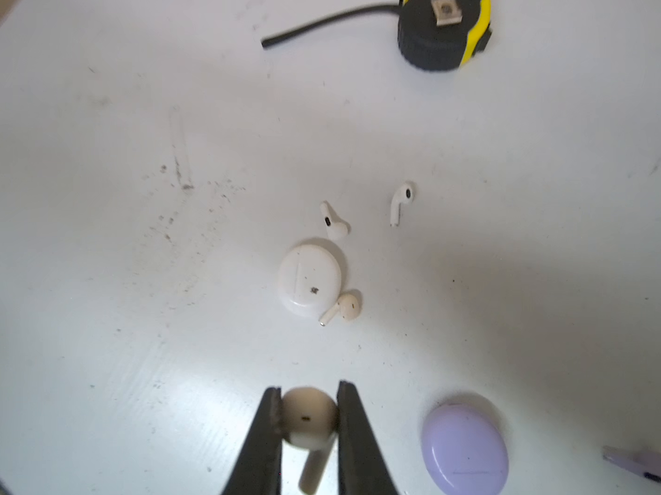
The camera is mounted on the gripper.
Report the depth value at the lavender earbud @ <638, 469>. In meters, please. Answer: Depth: 0.181 m.
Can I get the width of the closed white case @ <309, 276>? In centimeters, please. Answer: About 4.8 cm across.
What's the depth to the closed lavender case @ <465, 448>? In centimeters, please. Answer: Somewhere near 18.8 cm.
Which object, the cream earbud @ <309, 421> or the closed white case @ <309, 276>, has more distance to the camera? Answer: That's the closed white case.
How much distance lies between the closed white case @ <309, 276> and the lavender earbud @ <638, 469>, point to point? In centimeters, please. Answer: ~21.7 cm
